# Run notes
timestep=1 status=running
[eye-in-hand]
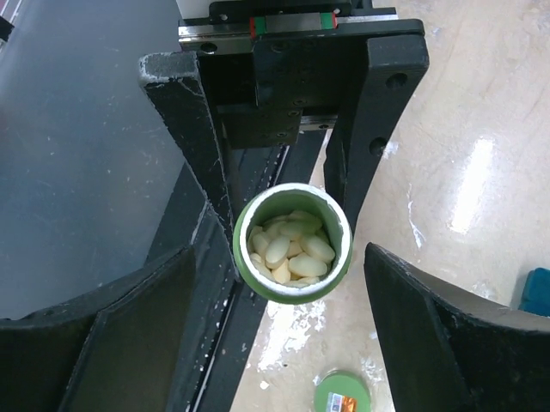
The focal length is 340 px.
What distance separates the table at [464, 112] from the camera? The camera is 13 inches from the table at [464, 112].
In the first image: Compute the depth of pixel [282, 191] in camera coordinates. The camera is 5 inches from pixel [282, 191].
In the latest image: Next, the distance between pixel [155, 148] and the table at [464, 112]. About 14 inches.
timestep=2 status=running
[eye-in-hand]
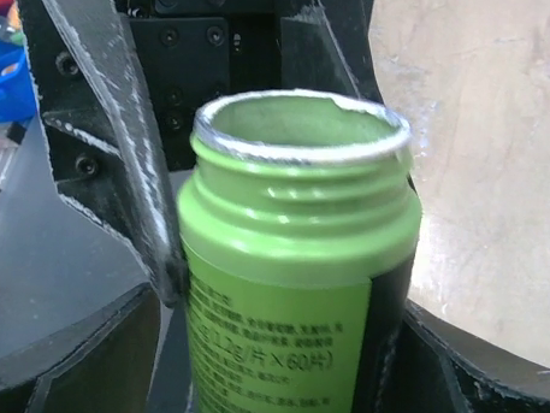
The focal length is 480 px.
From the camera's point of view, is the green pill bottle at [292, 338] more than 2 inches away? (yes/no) Yes
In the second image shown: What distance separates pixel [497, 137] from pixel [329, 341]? 15 inches or so.
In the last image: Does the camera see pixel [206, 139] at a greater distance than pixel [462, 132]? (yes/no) No
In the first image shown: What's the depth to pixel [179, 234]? I'd say 15 inches.
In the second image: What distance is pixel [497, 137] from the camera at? Approximately 16 inches.
